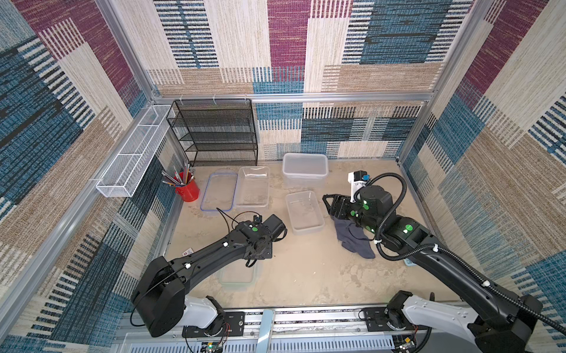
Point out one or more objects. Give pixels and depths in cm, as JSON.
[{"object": "blue-rimmed clear lid", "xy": [220, 191], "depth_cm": 111.4}, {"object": "clear middle lunch box base", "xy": [306, 215], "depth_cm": 101.3}, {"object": "blue-rimmed clear lunch box", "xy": [252, 185], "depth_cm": 113.4}, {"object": "red pencil cup", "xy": [189, 192], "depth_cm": 103.0}, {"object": "aluminium front rail frame", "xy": [315, 329], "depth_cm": 74.2}, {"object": "pens in red cup", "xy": [187, 174], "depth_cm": 103.2}]
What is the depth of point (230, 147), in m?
1.181
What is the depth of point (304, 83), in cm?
92.5
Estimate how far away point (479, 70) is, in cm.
75.2
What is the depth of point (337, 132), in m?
1.136
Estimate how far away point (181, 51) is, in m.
0.816
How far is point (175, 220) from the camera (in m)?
1.036
